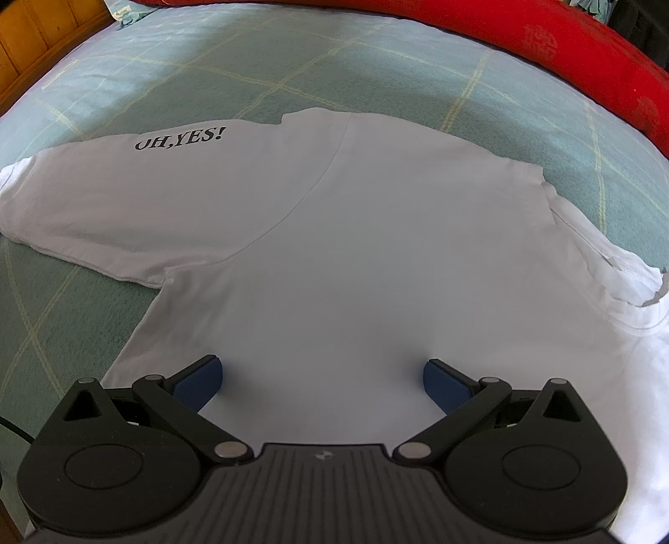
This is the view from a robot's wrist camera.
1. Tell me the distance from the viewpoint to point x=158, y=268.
17.0cm or so.
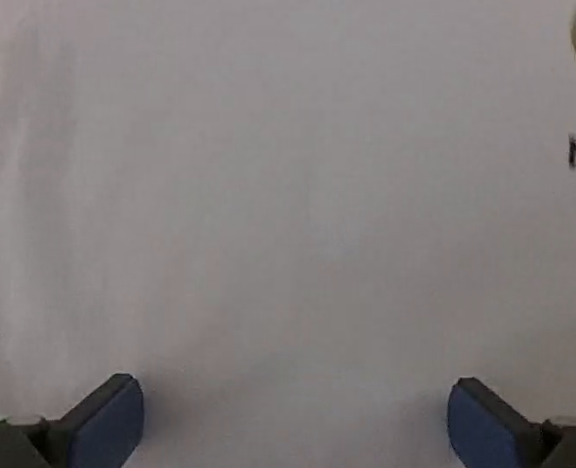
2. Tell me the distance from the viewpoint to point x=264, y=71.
18.7cm or so.
